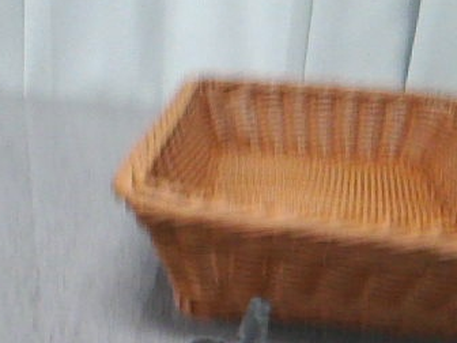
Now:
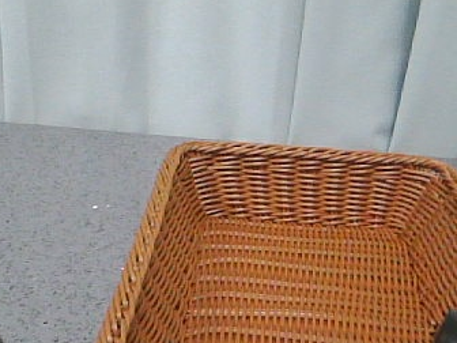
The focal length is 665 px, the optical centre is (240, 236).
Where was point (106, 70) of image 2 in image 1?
[124, 45]
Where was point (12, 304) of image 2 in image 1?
[33, 201]
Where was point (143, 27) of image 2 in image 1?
[161, 3]
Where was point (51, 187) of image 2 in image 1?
[69, 136]
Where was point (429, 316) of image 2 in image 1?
[448, 215]
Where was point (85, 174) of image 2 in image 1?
[102, 130]
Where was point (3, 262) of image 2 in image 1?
[23, 176]
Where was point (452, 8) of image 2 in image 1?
out of view
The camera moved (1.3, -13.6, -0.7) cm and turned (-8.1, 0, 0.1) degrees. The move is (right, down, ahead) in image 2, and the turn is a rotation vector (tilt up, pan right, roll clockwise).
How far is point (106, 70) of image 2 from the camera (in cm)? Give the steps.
Match in image 1: (124, 45)
Lens distortion: small
With the camera's turn undone = (124, 45) rotated by (8.1, 0, -0.1) degrees = (117, -62)
Shift in y = -62 - 70 = -132 px
Pixels from centre = -62 - 236 = -298 px
Depth = (focal length × move down - pixels from centre × move ahead) / shift = (665 × (-13.6) - (-298) × (-0.7)) / (-132) = (-9044 - 208.6) / (-132) = -9252.6 / (-132) = 70.1 cm
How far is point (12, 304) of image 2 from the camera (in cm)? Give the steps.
Match in image 1: (33, 201)
Lens distortion: small
With the camera's turn undone = (33, 201) rotated by (8.1, 0, -0.1) degrees = (29, 106)
Shift in y = 106 - 304 = -198 px
Pixels from centre = 106 - 236 = -130 px
Depth = (focal length × move down - pixels from centre × move ahead) / shift = (665 × (-13.6) - (-130) × (-0.7)) / (-198) = (-9044 - 91) / (-198) = -9135 / (-198) = 46.1 cm
